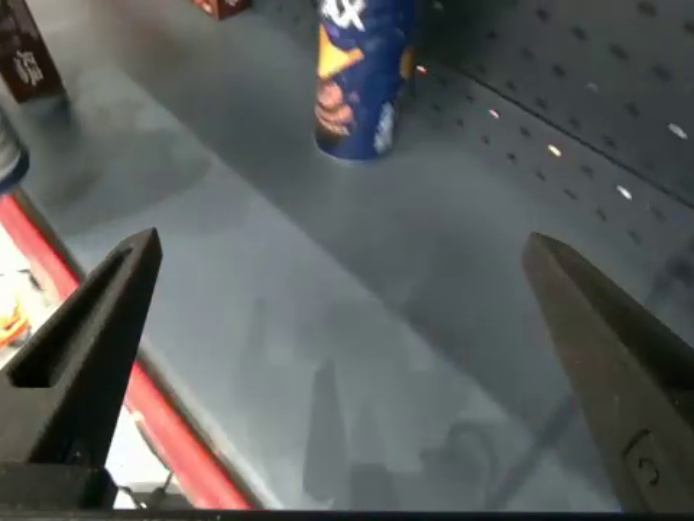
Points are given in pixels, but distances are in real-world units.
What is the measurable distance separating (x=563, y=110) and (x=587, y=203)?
0.230 feet

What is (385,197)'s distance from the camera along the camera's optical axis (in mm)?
369

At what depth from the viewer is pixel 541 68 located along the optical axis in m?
0.307

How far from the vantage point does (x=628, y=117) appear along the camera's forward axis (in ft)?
0.947

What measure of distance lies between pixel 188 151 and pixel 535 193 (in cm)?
27.8

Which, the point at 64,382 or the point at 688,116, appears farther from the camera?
the point at 688,116

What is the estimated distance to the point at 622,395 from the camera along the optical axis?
0.289 feet

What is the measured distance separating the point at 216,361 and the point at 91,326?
0.208 m

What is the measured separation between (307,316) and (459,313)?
10.1 centimetres

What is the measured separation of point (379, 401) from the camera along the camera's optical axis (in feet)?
0.924

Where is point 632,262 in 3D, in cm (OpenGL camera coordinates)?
(20.2, -0.2, -34.8)

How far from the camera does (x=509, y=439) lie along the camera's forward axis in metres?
0.278

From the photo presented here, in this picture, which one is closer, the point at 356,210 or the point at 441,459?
the point at 441,459

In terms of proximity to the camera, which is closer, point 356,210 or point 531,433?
point 531,433

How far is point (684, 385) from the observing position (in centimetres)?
8.4

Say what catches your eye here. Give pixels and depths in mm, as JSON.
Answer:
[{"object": "red strip", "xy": [67, 275], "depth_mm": 309}, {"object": "standing can", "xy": [362, 73], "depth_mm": 301}]

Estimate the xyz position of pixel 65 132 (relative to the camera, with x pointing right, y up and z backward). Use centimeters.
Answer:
(-24.4, 11.1, -38.8)

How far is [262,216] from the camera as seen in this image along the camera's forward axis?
1.145 ft
